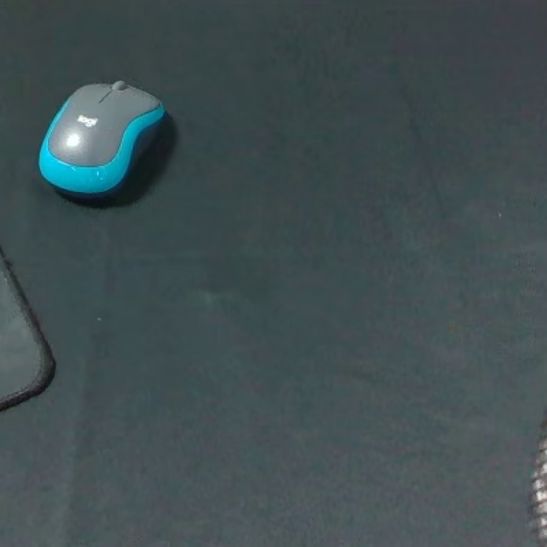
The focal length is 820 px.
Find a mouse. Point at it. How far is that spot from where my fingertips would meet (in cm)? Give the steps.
Where the fingertips would meet: at (214, 468), depth ≈ 12.0 cm
Mouse: at (104, 128), depth ≈ 48.8 cm
Ahead = object depth - fingertip depth = 48.8 - 12.0 = 36.8 cm
Right of the fingertips ≈ -5.0 cm
Down from the fingertips ≈ -10.7 cm
Straight-line distance = √(ahead² + right² + down²) = √(36.8² + (-5.0)² + (-10.7)²) = 38.6 cm
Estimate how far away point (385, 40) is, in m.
0.60
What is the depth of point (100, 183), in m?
0.49
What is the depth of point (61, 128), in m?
0.49
